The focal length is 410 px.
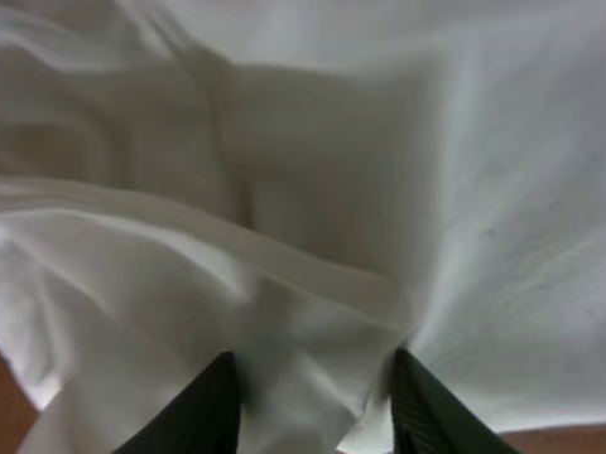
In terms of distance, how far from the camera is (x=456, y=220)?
77 millimetres

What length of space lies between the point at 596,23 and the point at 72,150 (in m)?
0.110

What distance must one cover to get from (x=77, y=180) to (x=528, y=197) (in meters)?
0.106

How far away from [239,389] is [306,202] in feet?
0.154

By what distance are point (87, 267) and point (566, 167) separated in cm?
11.3

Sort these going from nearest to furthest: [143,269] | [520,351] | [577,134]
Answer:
[577,134] < [520,351] < [143,269]

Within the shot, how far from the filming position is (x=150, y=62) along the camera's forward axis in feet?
0.286

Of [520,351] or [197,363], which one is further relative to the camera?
[197,363]

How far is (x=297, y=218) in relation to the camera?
9.3 cm

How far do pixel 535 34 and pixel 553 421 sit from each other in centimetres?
8.0

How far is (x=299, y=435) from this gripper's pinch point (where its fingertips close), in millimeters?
19

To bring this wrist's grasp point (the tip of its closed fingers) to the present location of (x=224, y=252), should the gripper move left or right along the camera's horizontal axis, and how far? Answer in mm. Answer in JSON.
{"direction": "left", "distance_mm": 22}

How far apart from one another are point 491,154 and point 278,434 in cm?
8.1

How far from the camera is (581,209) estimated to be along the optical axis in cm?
6.7

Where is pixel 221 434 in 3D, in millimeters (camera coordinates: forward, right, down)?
(80, -16, 41)

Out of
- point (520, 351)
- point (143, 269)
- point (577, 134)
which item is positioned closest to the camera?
point (577, 134)

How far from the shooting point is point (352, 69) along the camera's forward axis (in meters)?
0.073

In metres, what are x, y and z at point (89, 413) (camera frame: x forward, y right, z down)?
(0.120, -0.062, 0.054)

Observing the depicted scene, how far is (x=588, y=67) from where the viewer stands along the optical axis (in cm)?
5.8

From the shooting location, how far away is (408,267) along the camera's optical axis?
8.6 centimetres

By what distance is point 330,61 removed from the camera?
74 mm

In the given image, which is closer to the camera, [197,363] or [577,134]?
[577,134]

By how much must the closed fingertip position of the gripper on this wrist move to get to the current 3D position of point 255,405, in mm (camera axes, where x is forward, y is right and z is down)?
(7, -15, 11)

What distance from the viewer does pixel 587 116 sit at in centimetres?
6.1

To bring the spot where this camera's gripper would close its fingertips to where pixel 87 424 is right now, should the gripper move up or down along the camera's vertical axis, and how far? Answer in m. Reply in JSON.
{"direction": "down", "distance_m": 0.023}

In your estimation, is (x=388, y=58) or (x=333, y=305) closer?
(x=388, y=58)

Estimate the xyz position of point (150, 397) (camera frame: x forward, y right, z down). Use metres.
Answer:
(0.118, -0.043, 0.049)
